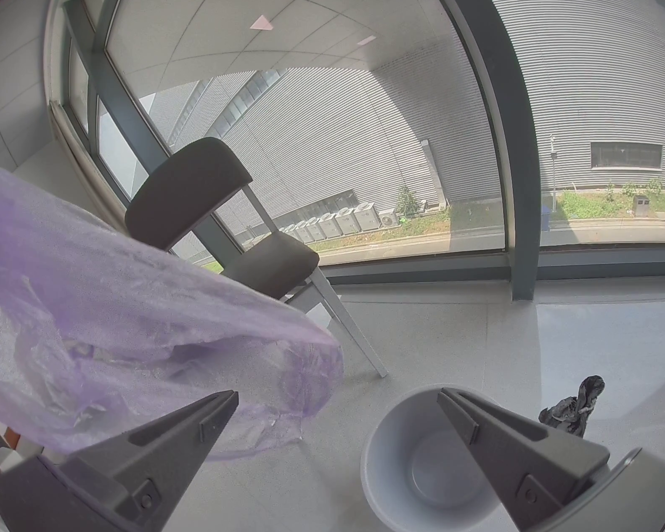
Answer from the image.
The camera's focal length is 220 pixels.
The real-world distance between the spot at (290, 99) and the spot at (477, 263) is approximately 82 centimetres.
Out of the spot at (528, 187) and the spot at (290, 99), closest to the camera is the spot at (528, 187).
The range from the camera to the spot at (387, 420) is 30 centimetres.
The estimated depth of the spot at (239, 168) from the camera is 59 centimetres.
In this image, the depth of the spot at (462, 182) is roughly 57 centimetres.
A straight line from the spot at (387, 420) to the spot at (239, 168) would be 71 centimetres long.
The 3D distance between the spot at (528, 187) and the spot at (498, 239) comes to 30 centimetres.
